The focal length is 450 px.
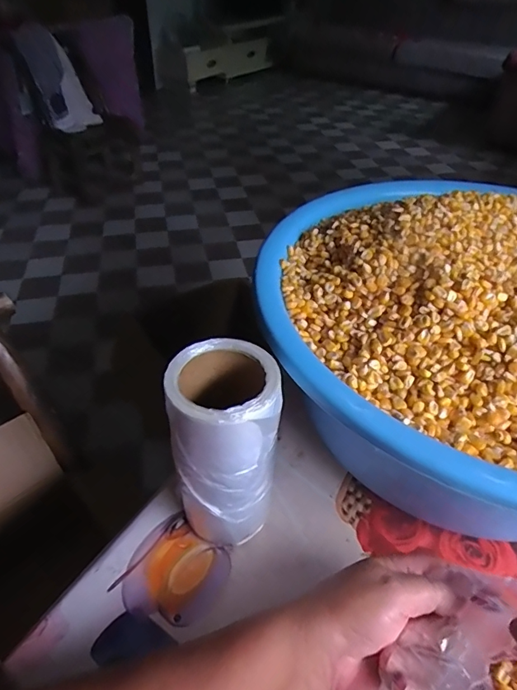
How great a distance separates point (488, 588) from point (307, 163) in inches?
99.07

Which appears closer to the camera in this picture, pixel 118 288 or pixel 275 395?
pixel 275 395

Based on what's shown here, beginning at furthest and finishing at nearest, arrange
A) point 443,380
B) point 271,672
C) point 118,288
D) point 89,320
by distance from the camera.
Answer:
point 118,288
point 89,320
point 443,380
point 271,672

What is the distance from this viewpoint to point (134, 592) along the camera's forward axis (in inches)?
14.49

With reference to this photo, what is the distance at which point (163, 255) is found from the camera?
1825 mm

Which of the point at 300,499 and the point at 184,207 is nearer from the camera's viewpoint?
the point at 300,499

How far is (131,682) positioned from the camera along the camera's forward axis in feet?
0.892

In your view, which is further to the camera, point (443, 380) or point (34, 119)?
point (34, 119)

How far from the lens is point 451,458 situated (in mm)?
275

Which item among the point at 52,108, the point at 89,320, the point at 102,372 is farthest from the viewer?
the point at 52,108

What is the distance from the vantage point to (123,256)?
5.718ft

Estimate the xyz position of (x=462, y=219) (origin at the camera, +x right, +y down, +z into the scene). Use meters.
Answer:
(0.191, -0.117, 0.419)

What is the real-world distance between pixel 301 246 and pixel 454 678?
1.205ft

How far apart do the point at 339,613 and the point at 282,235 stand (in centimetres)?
33.9

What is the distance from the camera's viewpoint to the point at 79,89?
2.156 m

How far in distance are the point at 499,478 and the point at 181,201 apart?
2.035 meters

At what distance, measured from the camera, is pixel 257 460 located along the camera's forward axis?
0.328 metres

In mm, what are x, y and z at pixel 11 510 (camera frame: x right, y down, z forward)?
(-339, 227, 614)

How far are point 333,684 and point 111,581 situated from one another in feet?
0.640

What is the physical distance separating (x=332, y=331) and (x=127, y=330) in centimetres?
104.9

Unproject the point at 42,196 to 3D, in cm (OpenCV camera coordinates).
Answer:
(-99.0, -68.0, 204.9)

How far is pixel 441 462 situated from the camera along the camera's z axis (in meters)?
0.273

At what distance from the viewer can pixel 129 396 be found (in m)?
1.267
